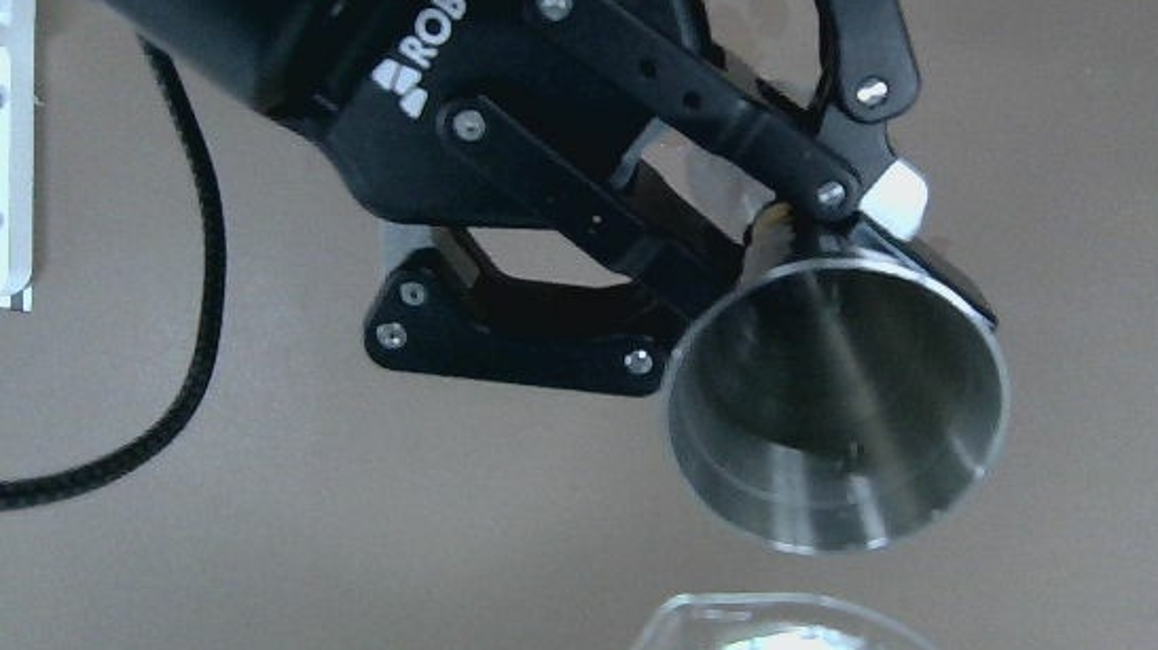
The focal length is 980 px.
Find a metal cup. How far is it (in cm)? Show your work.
Position in the image: (835, 396)
Edge pixels: (705, 315), (969, 486)
Apparent span = √((969 - 705)² + (486 - 315)²) = 315 px
Physical span ≈ 5.1 cm
Distance = focal length × physical span / apparent span = 980 × 5.1 / 315 = 15.9 cm
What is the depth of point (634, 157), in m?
0.18
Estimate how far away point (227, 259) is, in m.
0.46
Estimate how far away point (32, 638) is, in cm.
51.8
